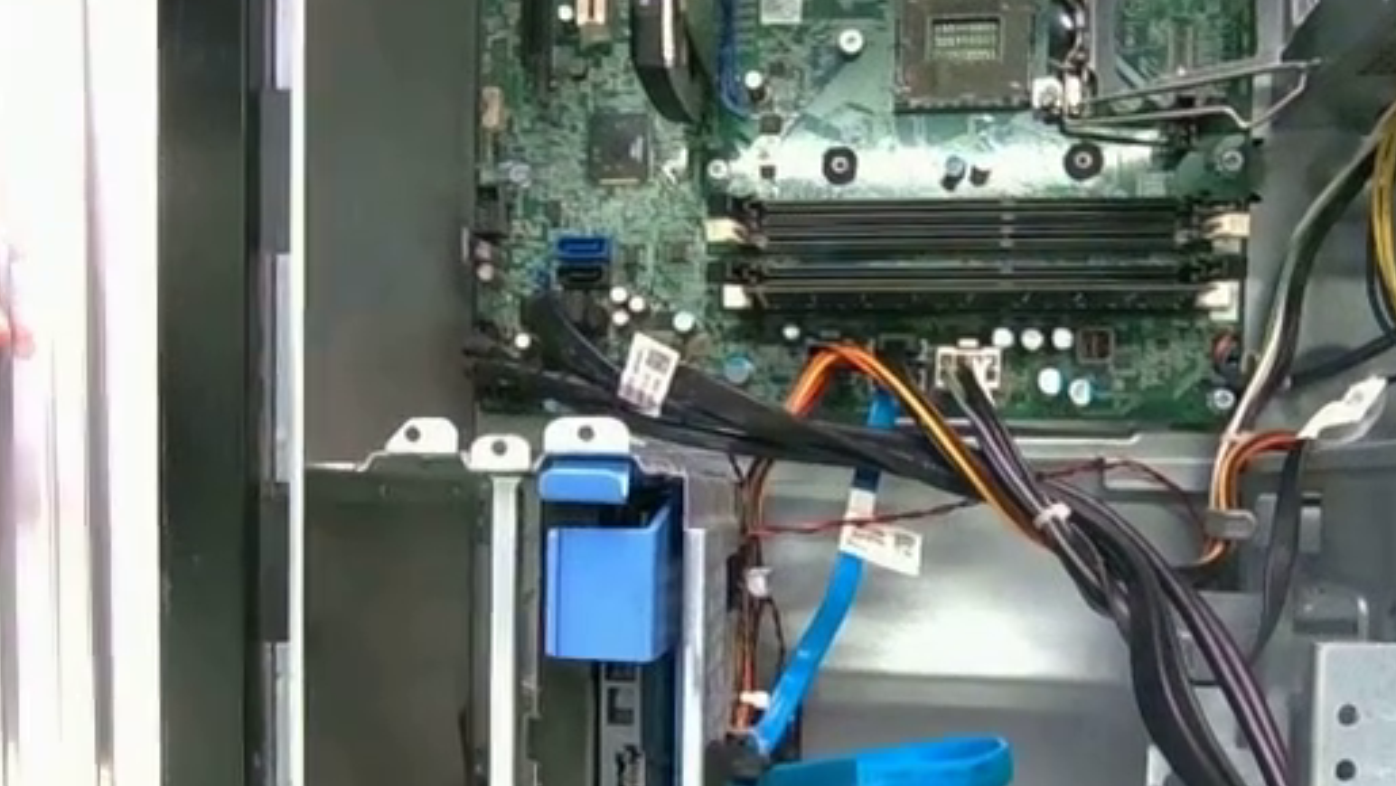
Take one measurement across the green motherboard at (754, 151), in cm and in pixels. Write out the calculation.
Physical size ~ 24.7 cm
Edge pixels: (481, 151), (1256, 151)
Size in pixels = 1256 - 481 = 775 px
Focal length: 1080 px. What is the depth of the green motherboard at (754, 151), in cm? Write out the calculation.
Distance = focal length * physical size / size in pixels = 1080 * 24.7 / 775 = 34.4 cm
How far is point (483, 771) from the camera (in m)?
0.38
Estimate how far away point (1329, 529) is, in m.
0.27
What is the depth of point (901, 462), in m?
0.29
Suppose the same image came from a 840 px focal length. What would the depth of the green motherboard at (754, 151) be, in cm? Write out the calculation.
Distance = focal length * physical size / size in pixels = 840 * 24.7 / 775 = 26.8 cm
